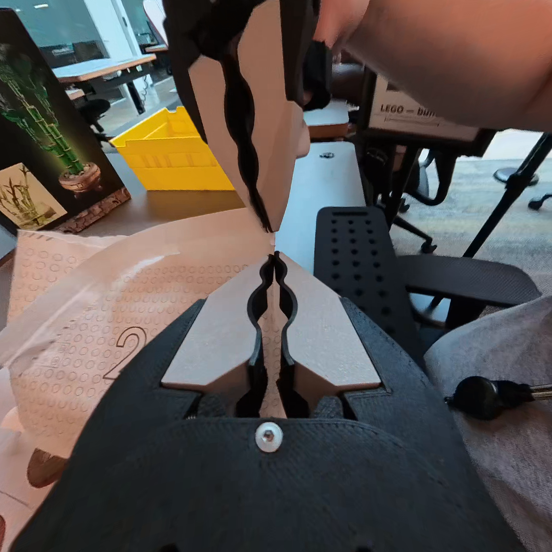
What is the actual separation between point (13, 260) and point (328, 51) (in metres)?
0.54

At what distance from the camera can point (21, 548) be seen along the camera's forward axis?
0.04 meters

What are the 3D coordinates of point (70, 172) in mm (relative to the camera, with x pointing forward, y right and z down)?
(385, -341, -172)

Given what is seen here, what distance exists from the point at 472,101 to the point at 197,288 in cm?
30.0

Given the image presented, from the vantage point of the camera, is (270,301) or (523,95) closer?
(270,301)

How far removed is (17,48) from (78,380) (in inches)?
17.45

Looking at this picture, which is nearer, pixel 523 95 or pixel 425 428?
pixel 425 428

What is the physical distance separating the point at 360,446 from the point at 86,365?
0.671 feet

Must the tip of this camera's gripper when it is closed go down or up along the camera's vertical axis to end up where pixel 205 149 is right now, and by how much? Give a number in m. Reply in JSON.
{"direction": "up", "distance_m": 0.207}

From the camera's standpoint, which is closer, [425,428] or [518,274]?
[425,428]

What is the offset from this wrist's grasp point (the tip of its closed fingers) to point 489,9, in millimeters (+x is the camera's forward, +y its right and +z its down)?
(18, 158, -182)

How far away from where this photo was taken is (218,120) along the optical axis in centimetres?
13.0

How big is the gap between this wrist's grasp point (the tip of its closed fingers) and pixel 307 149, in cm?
7.3

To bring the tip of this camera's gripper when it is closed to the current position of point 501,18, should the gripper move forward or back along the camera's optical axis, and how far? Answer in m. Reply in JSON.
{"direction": "forward", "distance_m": 0.021}

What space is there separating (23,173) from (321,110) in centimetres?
70.8

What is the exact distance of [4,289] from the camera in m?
0.34

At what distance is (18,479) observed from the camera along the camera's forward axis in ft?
0.61

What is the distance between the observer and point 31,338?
17.8 cm

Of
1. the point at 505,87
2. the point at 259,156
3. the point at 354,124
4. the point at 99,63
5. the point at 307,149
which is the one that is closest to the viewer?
the point at 259,156

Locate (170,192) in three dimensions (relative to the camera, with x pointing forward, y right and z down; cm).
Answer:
(48.6, -22.1, -17.5)

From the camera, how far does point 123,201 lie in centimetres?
47.0

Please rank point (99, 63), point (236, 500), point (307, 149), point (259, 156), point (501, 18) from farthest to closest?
point (99, 63) → point (501, 18) → point (307, 149) → point (259, 156) → point (236, 500)

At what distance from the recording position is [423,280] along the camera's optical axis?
39.7 cm

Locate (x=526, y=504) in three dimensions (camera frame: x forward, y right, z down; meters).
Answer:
(0.142, 0.154, 0.140)

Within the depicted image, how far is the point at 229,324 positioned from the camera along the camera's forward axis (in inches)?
3.29

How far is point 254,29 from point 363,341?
0.14m

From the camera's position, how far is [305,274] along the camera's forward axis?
0.11m
